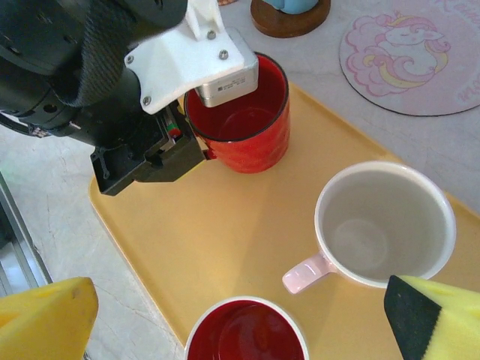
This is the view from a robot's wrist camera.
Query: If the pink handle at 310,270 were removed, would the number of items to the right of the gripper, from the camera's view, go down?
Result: yes
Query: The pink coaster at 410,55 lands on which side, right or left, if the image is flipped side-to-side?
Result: left
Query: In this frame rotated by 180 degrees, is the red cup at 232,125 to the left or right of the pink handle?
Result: right
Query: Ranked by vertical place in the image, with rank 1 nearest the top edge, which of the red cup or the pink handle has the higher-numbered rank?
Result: the pink handle
